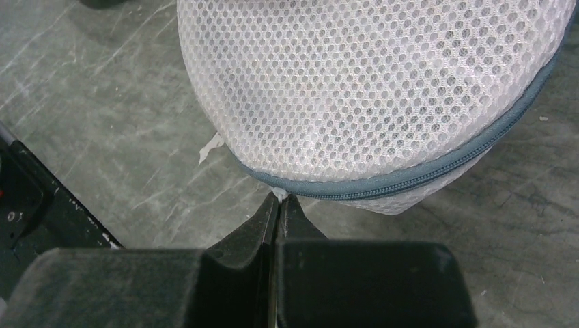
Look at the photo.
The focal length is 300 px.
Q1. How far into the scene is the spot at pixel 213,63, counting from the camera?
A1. 13.4 centimetres

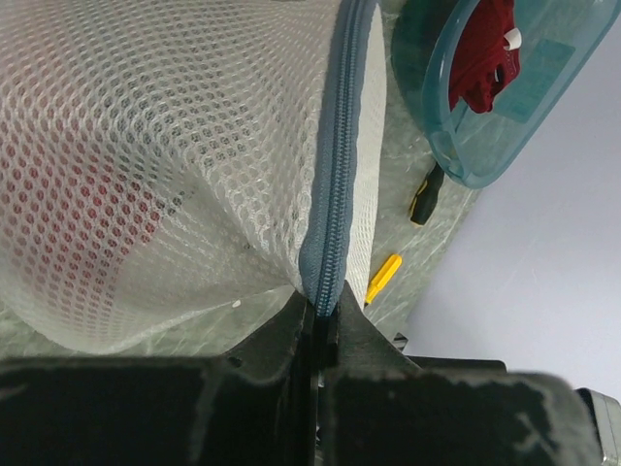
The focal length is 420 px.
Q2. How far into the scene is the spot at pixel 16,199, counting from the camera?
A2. 12.9 centimetres

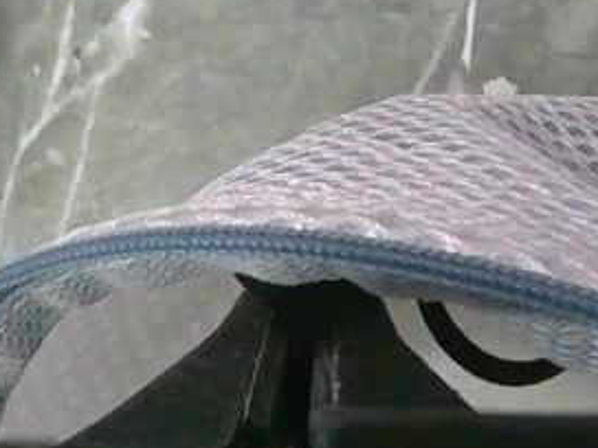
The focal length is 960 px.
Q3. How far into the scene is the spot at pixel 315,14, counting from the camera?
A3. 24.0 centimetres

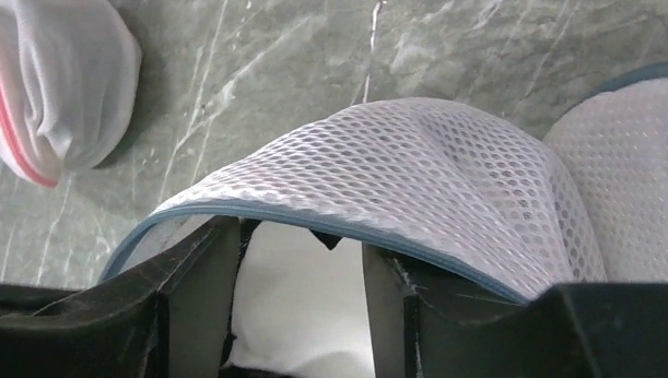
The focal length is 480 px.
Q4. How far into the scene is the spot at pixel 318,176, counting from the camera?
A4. 12.2 centimetres

